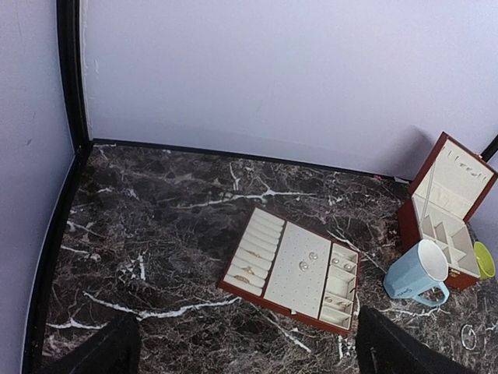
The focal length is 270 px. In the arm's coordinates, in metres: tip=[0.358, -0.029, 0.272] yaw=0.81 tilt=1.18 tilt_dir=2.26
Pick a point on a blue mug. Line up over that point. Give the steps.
Blue mug: at (421, 270)
Spot straight below the gripper: (188, 369)
Error right in the image ≈ 0.332 m
Error up in the image ≈ 0.114 m
Image right, in the arm's axes = (cos(yaw), sin(yaw)) = (cos(0.81), sin(0.81)) = (0.689, 0.724)
Image up, in the arm's axes = (-sin(yaw), cos(yaw)) = (-0.724, 0.689)
Move = error right × image right + error up × image up = 0.332 × (0.689, 0.724) + 0.114 × (-0.724, 0.689) = (0.146, 0.319) m
New position = tip + move = (0.358, -0.029) + (0.146, 0.319) = (0.504, 0.290) m
Length of the move = √(0.146² + 0.319²) = 0.351 m
Lined up before the move (within 0.02 m)? 0.351 ≥ 0.02, so no
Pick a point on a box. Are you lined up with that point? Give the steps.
Box: at (298, 273)
Spot straight below the gripper: (188, 369)
Error right in the image ≈ 0.150 m
Error up in the image ≈ 0.146 m
Image right, in the arm's axes = (cos(yaw), sin(yaw)) = (cos(0.81), sin(0.81)) = (0.689, 0.724)
Image up, in the arm's axes = (-sin(yaw), cos(yaw)) = (-0.724, 0.689)
Move = error right × image right + error up × image up = 0.150 × (0.689, 0.724) + 0.146 × (-0.724, 0.689) = (-0.002, 0.209) m
New position = tip + move = (0.358, -0.029) + (-0.002, 0.209) = (0.356, 0.180) m
Length of the move = √((-0.002)² + 0.209²) = 0.209 m
Lined up (within 0.02 m)? 0.209 ≥ 0.02, so no
